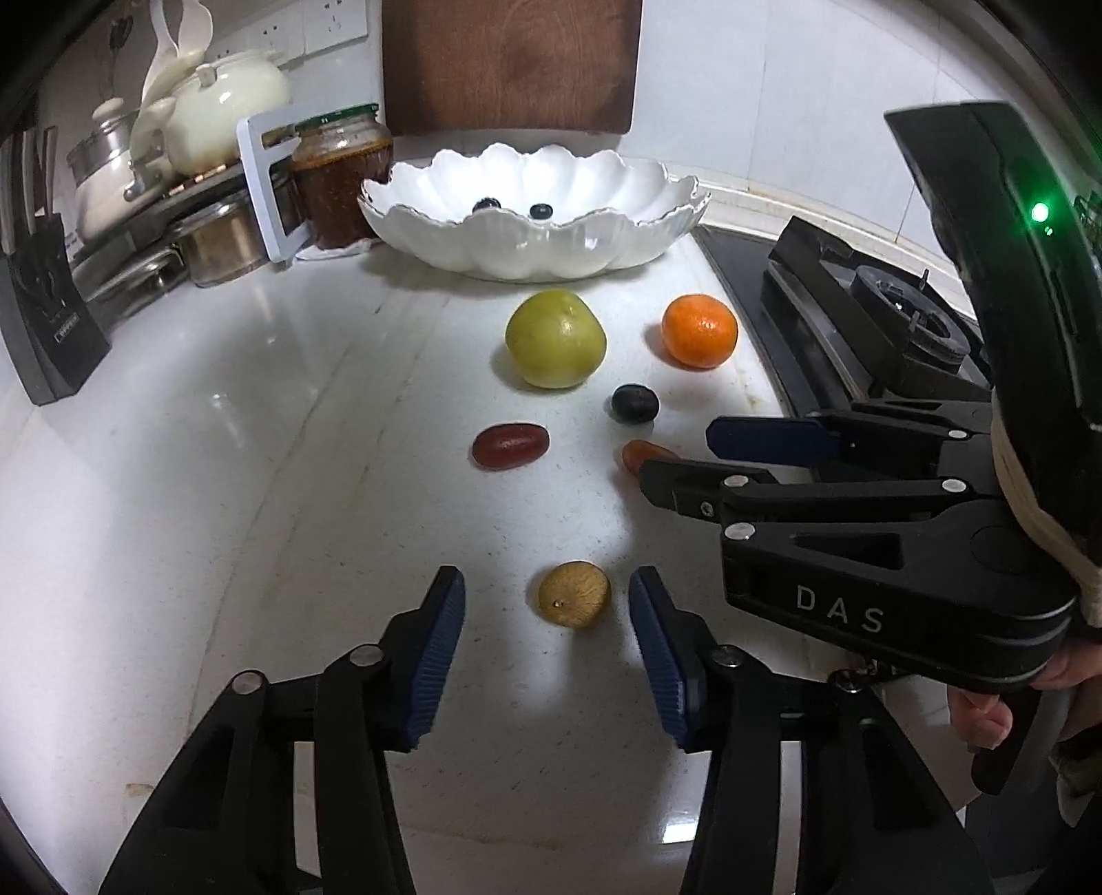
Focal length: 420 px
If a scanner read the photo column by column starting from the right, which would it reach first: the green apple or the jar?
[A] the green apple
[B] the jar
A
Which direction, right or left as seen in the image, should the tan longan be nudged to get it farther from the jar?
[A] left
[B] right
B
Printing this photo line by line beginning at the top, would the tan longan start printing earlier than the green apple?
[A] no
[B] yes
A
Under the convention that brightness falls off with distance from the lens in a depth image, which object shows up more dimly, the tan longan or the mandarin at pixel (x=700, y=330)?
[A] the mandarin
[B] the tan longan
A
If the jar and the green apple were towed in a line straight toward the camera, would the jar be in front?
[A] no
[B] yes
A
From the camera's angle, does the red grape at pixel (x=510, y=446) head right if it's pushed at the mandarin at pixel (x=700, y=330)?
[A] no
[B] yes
B
